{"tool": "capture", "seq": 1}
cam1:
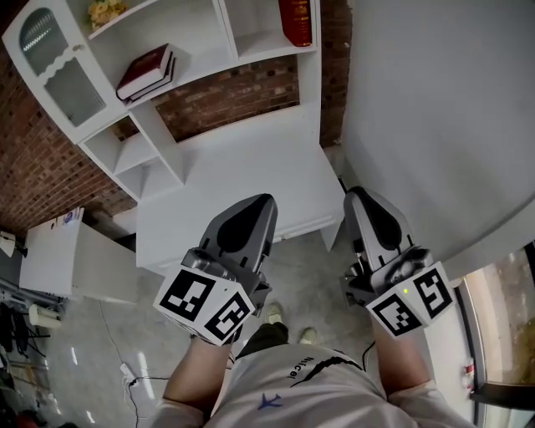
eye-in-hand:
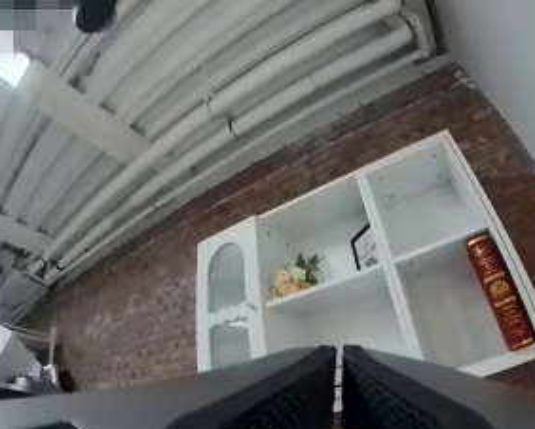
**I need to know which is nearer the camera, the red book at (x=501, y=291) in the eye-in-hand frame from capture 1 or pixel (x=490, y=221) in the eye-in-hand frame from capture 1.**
the red book at (x=501, y=291) in the eye-in-hand frame from capture 1

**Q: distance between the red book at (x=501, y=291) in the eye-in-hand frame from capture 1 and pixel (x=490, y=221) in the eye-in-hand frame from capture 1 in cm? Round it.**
18 centimetres

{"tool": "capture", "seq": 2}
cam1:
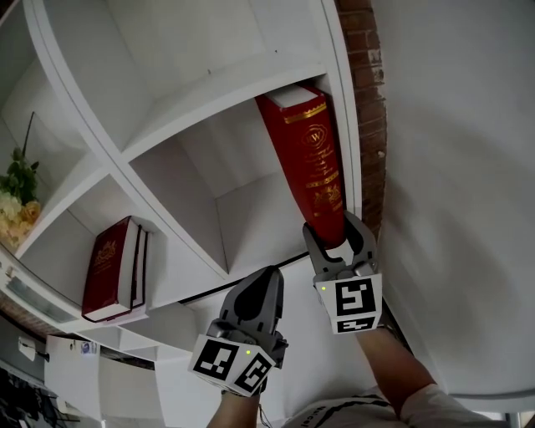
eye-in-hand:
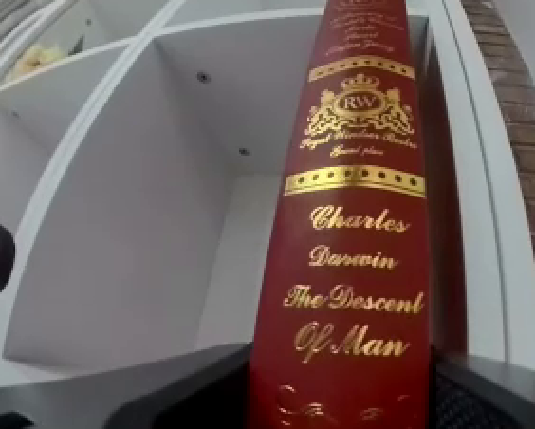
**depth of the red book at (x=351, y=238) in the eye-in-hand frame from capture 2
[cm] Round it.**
8 centimetres

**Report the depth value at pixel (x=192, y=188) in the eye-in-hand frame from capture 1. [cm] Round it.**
193 centimetres

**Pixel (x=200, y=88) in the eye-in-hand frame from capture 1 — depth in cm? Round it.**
167 centimetres

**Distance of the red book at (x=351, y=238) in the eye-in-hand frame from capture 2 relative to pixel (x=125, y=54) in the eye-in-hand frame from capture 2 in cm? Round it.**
30 centimetres

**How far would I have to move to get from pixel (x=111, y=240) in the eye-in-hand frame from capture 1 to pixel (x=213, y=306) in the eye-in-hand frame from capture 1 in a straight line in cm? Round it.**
163 centimetres

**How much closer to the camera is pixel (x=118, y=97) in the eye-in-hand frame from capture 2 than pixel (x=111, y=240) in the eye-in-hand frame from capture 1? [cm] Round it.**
200 centimetres

